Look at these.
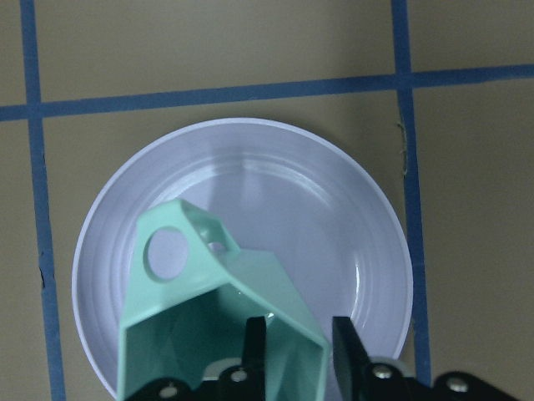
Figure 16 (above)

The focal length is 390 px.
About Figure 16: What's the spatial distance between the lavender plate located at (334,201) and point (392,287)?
Approximately 6.2 centimeters.
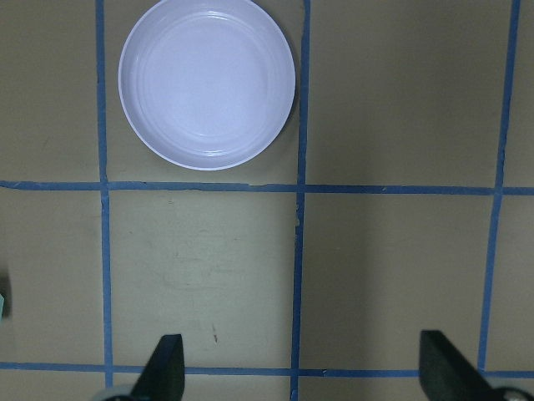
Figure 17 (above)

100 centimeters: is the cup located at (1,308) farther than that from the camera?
Nope.
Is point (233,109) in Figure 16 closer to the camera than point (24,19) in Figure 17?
Yep.
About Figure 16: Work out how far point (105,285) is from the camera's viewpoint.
Approximately 24.2 centimeters.
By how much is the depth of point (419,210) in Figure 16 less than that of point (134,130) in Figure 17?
19.7 centimeters.
